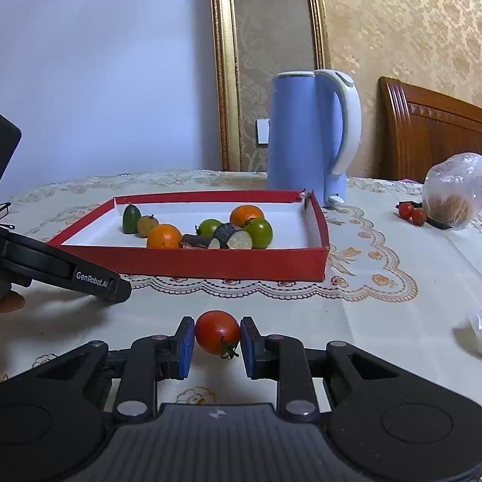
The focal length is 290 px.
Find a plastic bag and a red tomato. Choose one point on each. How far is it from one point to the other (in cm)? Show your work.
Plastic bag: at (453, 190), depth ~ 31.2 cm
Red tomato: at (216, 329), depth ~ 13.4 cm
Difference across the image ~ 37.7 cm
Depth difference = 31.2 - 13.4 = 17.8 cm
Distance = sqrt(difference across the image**2 + depth difference**2) = sqrt(37.7**2 + 17.8**2) = 41.7 cm
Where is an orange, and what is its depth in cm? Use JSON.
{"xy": [163, 236], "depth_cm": 28.1}
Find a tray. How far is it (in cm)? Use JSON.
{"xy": [297, 253], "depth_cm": 24.6}
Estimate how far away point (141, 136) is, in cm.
103.2
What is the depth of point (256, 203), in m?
0.421
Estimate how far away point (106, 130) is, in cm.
102.0
